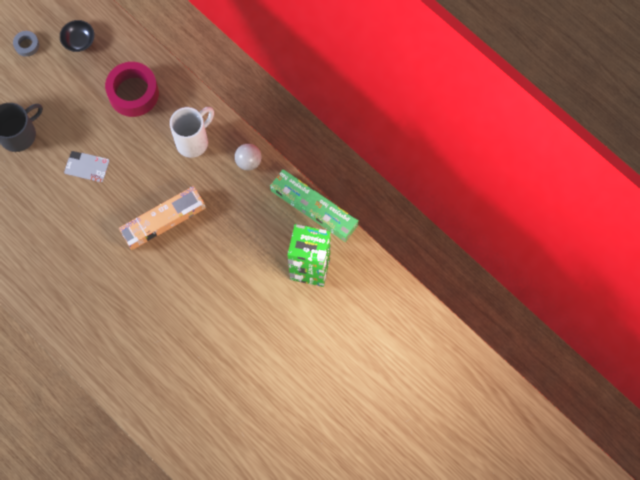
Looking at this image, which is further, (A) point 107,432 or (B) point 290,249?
(A) point 107,432

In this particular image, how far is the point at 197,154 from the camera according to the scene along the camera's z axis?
2.741 m

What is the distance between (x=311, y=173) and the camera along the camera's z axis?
341.2cm

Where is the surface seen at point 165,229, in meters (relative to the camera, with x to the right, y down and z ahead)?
(-0.327, -0.022, 2.693)

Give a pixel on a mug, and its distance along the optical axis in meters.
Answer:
(17, 126), 2.769 meters

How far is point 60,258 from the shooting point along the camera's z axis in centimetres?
268.6

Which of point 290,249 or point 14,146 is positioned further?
point 14,146

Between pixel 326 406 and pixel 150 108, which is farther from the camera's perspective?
pixel 150 108

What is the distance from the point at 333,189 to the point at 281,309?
0.806m

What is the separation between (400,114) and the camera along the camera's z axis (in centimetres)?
294.2

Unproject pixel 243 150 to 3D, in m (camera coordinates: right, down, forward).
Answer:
(-0.162, -0.190, 2.696)

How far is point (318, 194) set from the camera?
8.806ft

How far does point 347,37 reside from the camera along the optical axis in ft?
9.287

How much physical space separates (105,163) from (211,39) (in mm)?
889

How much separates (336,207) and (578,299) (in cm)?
66.7

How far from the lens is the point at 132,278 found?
105.21 inches

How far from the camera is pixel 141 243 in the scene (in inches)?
105.76

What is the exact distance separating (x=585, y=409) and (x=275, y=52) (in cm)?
121.2
